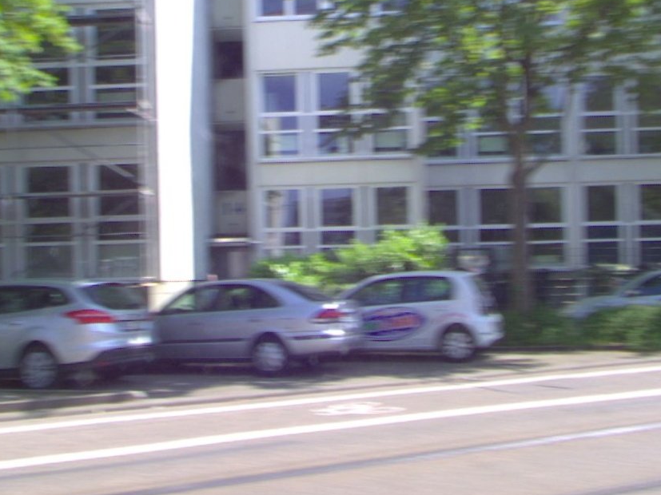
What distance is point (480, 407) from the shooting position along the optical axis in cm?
857

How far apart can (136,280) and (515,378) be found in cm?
1077

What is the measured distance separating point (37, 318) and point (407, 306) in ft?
19.4

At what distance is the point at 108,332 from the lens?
33.1 feet

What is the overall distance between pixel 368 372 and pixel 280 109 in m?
19.1

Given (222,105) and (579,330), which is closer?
(579,330)

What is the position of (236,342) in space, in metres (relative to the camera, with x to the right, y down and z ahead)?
(-1.40, 1.37, 11.61)

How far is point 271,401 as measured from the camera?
30.8 ft

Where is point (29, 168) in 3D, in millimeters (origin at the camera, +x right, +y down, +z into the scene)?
(-7465, -1896, 19141)

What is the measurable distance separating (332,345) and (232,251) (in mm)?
16016

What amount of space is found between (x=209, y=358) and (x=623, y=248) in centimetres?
1993

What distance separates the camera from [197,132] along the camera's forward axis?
2421cm

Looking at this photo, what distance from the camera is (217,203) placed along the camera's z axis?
1058 inches

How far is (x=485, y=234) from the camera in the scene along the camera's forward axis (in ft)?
107

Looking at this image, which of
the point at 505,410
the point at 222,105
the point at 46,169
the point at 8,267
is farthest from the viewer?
the point at 222,105

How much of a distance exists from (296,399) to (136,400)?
1920mm

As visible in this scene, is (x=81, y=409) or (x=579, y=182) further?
(x=579, y=182)

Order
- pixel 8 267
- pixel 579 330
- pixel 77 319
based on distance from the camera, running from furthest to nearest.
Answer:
pixel 8 267 → pixel 579 330 → pixel 77 319

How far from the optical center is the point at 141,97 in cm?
1807

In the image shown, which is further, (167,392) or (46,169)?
(46,169)

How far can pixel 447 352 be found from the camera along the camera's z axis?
1280cm

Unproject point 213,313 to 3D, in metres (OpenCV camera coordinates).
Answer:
(-1.79, 0.96, 11.81)

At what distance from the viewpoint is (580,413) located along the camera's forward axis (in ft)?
26.7
